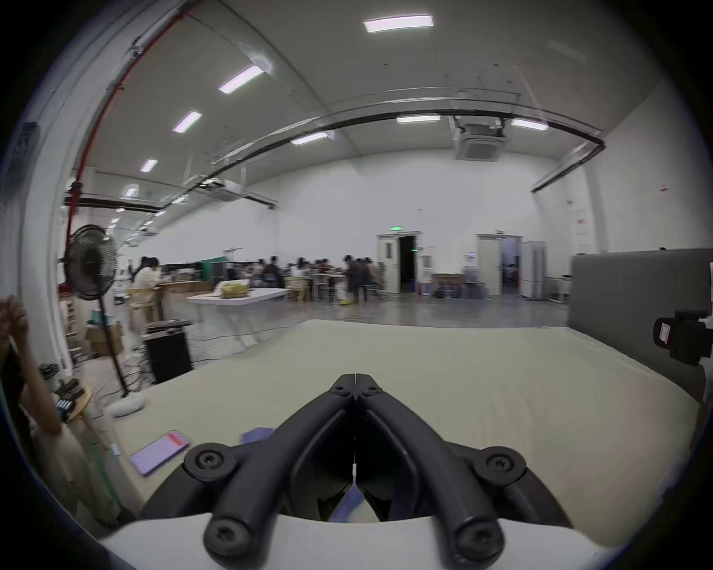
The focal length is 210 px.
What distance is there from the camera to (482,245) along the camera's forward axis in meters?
6.386

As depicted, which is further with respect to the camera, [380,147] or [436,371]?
[380,147]

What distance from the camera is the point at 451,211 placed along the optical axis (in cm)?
660.5

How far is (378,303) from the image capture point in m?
5.509

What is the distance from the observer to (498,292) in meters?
6.309

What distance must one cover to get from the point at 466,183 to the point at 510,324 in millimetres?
5562

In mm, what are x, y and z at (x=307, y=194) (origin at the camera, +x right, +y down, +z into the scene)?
(-2018, -3771, 8014)

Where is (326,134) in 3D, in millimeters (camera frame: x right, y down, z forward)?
(-871, -4432, 5115)

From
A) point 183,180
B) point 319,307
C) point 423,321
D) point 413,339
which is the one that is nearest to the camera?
point 413,339

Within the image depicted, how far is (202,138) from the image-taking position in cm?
430.9

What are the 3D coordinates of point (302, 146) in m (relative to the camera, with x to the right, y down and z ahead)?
(-1.942, -4.964, 6.293)

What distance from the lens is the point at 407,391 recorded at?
60.7cm

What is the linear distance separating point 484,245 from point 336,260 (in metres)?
5.411

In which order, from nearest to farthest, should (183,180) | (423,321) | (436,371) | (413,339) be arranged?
1. (436,371)
2. (413,339)
3. (423,321)
4. (183,180)

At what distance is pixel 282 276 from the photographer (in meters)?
5.792

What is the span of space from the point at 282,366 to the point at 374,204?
742.0 centimetres

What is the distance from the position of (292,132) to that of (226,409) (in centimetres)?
707.7

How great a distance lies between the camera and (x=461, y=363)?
2.527ft

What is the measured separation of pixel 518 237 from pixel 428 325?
5758 millimetres

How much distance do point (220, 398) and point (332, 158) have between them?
344.98 inches

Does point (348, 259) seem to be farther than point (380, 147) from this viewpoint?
No

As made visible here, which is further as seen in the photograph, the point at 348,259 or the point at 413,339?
the point at 348,259

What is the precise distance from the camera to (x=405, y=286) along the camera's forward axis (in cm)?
773.2
